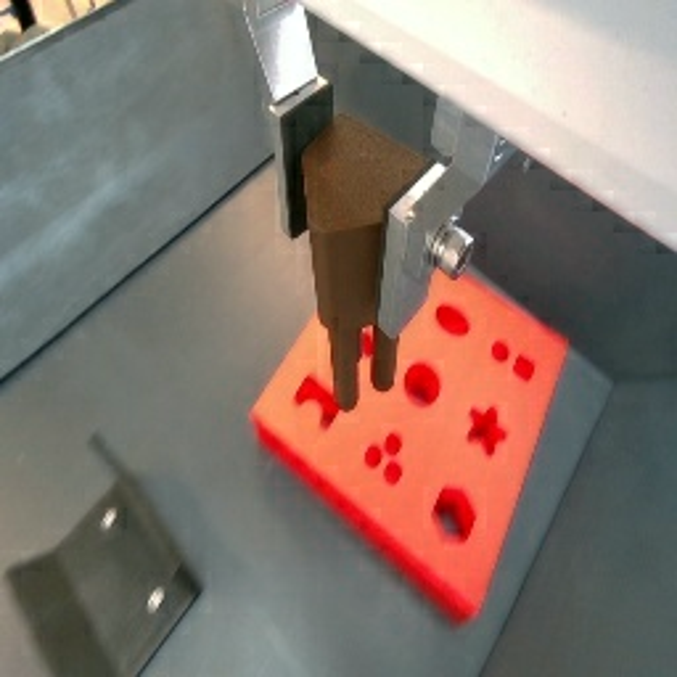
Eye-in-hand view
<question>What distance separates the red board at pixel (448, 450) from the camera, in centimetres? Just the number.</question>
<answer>37.4</answer>
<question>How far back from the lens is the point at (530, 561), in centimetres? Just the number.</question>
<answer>38.1</answer>
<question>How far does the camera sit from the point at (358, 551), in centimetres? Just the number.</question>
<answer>38.5</answer>
